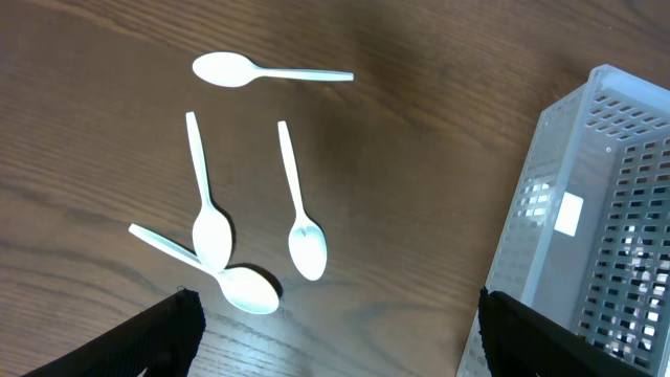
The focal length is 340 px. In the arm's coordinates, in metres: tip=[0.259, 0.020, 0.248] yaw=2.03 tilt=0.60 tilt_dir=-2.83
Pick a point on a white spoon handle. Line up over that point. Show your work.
White spoon handle: at (192, 124)
Going straight down, the gripper lands at: (312, 255)
Error right in the picture ≈ -0.129 m
Error up in the picture ≈ 0.135 m
Picture right, in the arm's axes = (cos(yaw), sin(yaw)) = (cos(2.03), sin(2.03)) = (-0.443, 0.896)
Picture up, in the arm's axes = (-sin(yaw), cos(yaw)) = (-0.896, -0.443)
Move = error right × picture right + error up × picture up = -0.129 × (-0.443, 0.896) + 0.135 × (-0.896, -0.443) = (-0.064, -0.175) m
New position = tip + move = (0.259, 0.020) + (-0.064, -0.175) = (0.195, -0.155) m
Distance to move = √((-0.064)² + (-0.175)²) = 0.186 m
Already lined up (within 0.02 m)? 0.186 ≥ 0.02, so no
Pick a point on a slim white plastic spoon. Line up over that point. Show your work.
Slim white plastic spoon: at (247, 289)
Going straight down, the gripper lands at: (312, 255)
Error right in the picture ≈ -0.063 m
Error up in the picture ≈ -0.033 m
Picture right, in the arm's axes = (cos(yaw), sin(yaw)) = (cos(2.03), sin(2.03)) = (-0.443, 0.896)
Picture up, in the arm's axes = (-sin(yaw), cos(yaw)) = (-0.896, -0.443)
Move = error right × picture right + error up × picture up = -0.063 × (-0.443, 0.896) + (-0.033) × (-0.896, -0.443) = (0.057, -0.042) m
New position = tip + move = (0.259, 0.020) + (0.057, -0.042) = (0.316, -0.022) m
Distance to move = √(0.057² + (-0.042)²) = 0.071 m
Already lined up (within 0.02 m)? 0.071 ≥ 0.02, so no
